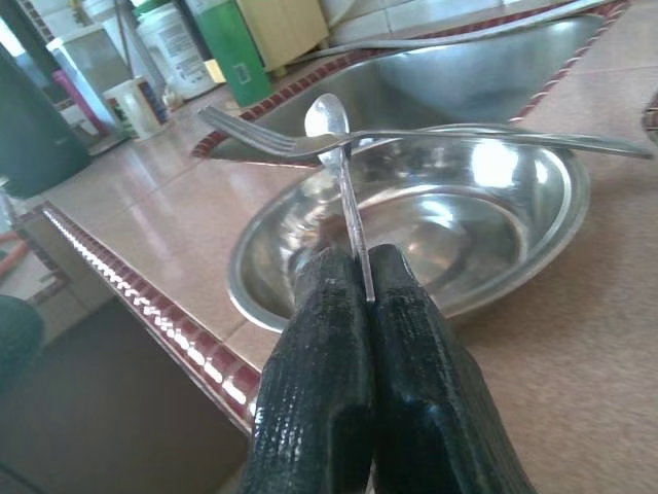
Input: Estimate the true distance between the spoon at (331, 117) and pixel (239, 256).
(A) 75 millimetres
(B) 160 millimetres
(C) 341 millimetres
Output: A
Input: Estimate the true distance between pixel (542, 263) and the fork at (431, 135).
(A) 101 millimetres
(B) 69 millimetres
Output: A
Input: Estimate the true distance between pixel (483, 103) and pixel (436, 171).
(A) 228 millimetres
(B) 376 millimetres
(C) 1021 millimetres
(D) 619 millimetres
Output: B
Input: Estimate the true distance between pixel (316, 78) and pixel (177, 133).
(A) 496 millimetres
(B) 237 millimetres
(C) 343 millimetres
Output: B
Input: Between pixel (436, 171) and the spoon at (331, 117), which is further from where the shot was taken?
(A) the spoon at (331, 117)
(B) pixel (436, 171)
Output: B
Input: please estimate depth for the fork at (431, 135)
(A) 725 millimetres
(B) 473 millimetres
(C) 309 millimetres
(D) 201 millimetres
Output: D
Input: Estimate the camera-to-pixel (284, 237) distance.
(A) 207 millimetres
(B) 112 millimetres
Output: A
